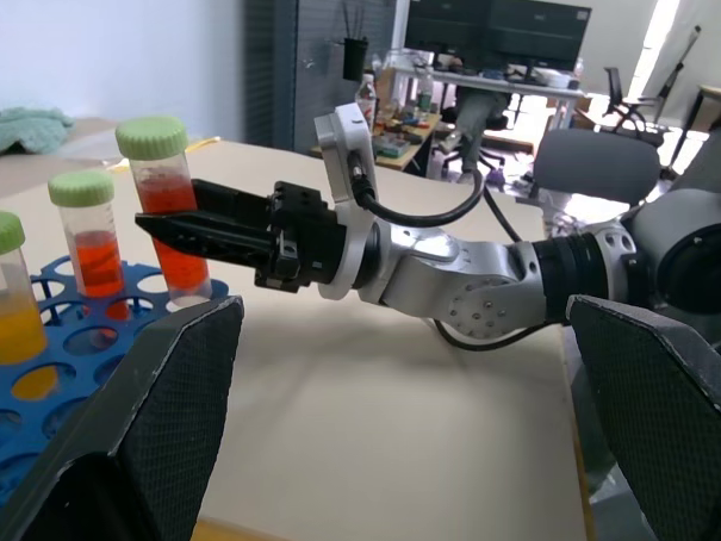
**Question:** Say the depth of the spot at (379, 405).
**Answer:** Roughly 11.9 inches from the viewpoint.

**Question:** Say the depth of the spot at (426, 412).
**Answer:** Roughly 11.8 inches from the viewpoint.

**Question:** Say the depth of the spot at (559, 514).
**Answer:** Roughly 9.7 inches from the viewpoint.

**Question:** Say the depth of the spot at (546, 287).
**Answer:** Roughly 12.1 inches from the viewpoint.

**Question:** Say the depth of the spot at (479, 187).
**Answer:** Roughly 10.3 inches from the viewpoint.

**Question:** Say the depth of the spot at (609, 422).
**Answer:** Roughly 3.3 inches from the viewpoint.

